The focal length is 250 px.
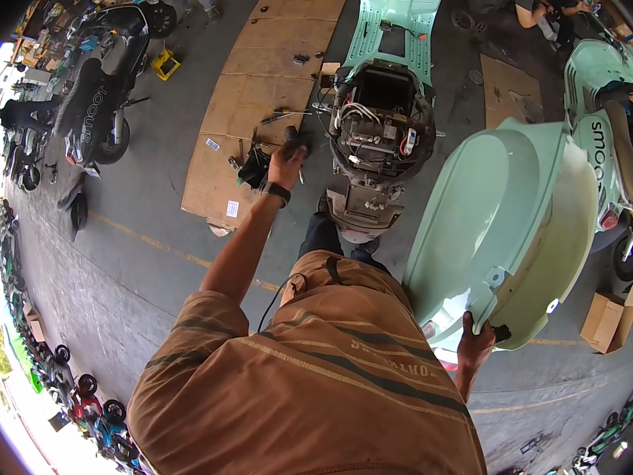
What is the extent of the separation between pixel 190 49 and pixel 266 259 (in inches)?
78.08

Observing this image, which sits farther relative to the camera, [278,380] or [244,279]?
[244,279]

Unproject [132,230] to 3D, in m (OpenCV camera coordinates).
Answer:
(-1.680, -0.057, 1.756)

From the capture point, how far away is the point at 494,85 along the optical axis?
3.879 ft

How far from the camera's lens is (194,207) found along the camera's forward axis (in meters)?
1.569

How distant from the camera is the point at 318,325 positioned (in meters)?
0.258

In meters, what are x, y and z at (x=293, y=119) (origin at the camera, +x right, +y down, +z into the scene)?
(-0.152, -0.737, 1.404)

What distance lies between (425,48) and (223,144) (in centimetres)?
138.8

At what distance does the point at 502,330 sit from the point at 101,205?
3.162 metres

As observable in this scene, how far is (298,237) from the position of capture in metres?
1.527

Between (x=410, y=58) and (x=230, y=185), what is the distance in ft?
4.280

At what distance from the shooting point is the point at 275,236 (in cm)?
148.8

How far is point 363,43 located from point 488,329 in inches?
51.64

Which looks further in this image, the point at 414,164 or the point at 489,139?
the point at 414,164

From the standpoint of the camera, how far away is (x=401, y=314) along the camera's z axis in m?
0.343

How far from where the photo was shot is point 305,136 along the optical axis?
143.4 cm

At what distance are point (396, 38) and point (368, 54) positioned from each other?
168 mm

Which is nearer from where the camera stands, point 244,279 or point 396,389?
point 396,389

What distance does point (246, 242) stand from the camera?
0.411 metres

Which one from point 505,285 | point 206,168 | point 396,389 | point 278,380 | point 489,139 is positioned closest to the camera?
point 278,380

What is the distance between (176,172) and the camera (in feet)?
5.176

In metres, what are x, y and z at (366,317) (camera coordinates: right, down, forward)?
(0.068, 0.109, 0.317)

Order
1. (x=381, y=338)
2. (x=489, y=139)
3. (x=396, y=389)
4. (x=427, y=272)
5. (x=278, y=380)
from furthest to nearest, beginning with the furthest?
(x=427, y=272), (x=489, y=139), (x=381, y=338), (x=396, y=389), (x=278, y=380)
